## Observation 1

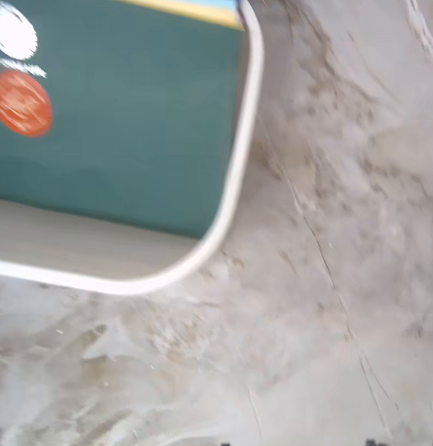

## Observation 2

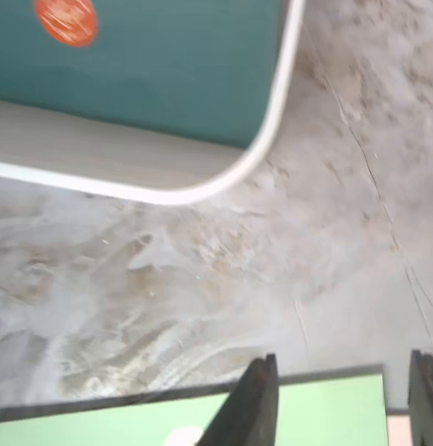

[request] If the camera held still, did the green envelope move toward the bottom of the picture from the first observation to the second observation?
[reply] No.
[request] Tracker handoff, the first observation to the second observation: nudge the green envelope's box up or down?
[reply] Up.
